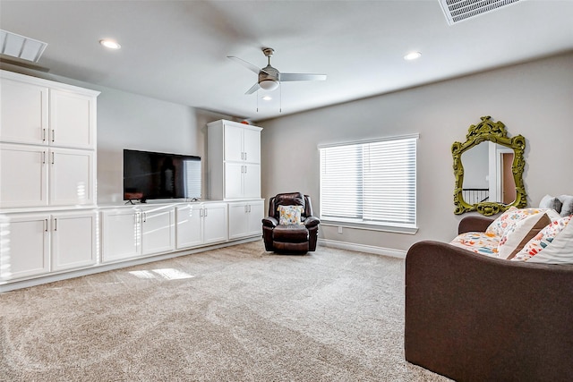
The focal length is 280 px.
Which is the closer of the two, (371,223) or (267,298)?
(267,298)

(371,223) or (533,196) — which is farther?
(371,223)

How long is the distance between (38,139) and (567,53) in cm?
619

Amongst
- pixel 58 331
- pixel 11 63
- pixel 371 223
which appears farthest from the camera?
pixel 371 223

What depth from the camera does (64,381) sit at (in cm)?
166

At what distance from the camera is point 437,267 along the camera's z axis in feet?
5.52

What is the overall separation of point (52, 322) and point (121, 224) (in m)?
1.76

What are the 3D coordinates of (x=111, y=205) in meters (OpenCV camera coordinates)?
(-2.59, 0.21, 4.17)

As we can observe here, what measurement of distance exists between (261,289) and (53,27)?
3294 mm

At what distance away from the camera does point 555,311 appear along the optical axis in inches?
54.5

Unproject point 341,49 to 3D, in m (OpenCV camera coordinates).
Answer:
(0.61, -1.56, 3.11)

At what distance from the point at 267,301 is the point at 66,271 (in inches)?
104

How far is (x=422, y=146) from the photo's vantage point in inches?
170

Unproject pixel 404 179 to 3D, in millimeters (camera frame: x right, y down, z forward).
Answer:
(1891, -187, 4531)

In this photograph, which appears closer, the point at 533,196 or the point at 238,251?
the point at 533,196

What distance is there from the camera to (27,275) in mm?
3205

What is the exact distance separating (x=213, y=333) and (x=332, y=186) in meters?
3.75

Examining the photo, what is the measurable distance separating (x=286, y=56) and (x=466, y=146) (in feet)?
8.93

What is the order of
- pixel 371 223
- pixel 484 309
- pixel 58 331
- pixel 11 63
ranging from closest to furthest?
pixel 484 309, pixel 58 331, pixel 11 63, pixel 371 223

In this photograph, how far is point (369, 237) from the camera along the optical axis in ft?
16.0

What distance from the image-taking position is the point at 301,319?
7.91ft

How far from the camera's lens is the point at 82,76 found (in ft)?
12.7

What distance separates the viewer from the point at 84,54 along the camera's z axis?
10.5 feet
